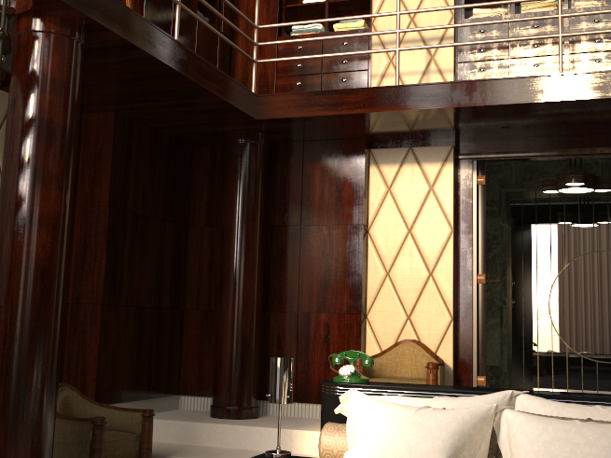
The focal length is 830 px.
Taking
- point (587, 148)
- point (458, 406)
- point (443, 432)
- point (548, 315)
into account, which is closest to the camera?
point (443, 432)

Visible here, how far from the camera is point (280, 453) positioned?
3.28 meters

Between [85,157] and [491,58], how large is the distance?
281 cm

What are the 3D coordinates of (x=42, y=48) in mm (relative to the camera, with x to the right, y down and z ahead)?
(-1154, -790, 3610)

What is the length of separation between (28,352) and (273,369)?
3.39ft

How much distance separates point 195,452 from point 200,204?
6.37 ft

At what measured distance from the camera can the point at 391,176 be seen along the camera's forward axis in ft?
18.9

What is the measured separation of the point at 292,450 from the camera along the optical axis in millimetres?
4989

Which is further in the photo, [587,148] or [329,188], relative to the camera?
[329,188]

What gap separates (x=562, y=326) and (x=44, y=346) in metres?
4.86

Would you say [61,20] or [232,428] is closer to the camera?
[61,20]

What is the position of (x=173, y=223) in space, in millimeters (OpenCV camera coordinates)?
(-946, -42, 5964)

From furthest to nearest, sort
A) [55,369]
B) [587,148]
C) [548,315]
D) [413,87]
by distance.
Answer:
[548,315], [587,148], [413,87], [55,369]

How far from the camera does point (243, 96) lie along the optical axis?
5165mm

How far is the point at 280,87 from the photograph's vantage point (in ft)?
20.3

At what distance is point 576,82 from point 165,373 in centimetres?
333

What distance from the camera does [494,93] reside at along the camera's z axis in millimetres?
4826

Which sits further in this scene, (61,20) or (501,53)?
(501,53)

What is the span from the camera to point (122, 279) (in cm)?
531

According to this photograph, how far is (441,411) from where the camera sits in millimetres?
2619

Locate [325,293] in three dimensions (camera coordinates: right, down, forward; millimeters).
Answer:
(135, 441, 5715)

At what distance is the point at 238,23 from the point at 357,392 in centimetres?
424

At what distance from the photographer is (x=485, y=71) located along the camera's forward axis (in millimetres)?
5673
